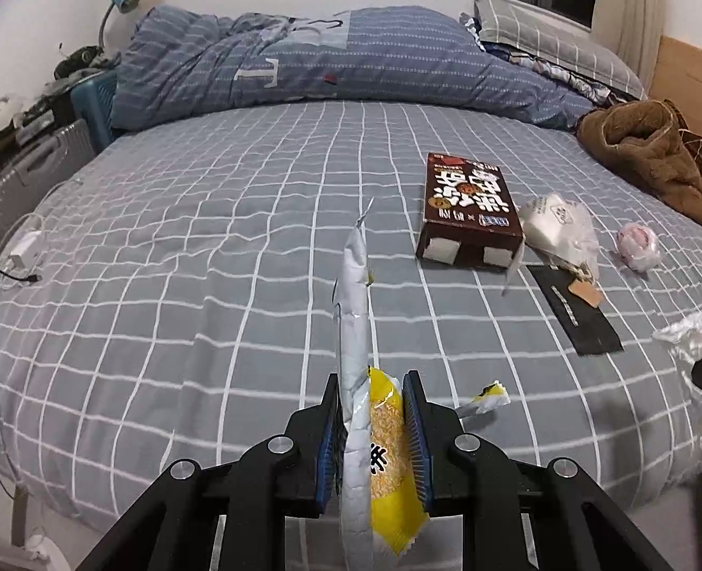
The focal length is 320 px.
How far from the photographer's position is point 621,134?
0.504m

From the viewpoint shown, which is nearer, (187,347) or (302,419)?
(302,419)

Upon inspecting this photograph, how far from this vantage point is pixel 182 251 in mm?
305

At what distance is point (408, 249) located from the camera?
0.996ft

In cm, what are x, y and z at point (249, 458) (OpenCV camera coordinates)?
(-2.6, 4.2, 6.9)

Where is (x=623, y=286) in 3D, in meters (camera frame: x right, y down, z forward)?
(0.302, -0.006, 0.266)

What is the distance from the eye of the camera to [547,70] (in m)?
0.699

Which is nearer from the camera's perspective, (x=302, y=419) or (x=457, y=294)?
(x=302, y=419)

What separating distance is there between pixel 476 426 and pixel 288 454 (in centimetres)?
14.5

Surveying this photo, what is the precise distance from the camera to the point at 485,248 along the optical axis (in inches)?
10.38

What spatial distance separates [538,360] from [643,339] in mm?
138

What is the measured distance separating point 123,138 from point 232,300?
0.912 meters

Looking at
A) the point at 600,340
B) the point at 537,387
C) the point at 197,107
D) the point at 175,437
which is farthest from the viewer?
the point at 197,107

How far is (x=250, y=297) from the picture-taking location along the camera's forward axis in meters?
0.252

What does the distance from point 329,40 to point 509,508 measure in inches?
37.42

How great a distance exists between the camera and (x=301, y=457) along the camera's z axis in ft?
0.239

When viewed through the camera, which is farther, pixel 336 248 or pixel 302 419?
pixel 336 248

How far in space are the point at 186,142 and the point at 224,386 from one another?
637 mm

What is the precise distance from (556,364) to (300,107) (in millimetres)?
829

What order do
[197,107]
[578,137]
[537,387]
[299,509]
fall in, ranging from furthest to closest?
[197,107] → [578,137] → [537,387] → [299,509]

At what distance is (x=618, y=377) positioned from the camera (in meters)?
0.181

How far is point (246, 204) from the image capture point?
365 millimetres

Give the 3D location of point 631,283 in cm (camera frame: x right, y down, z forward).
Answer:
(32.2, -0.9, 27.0)
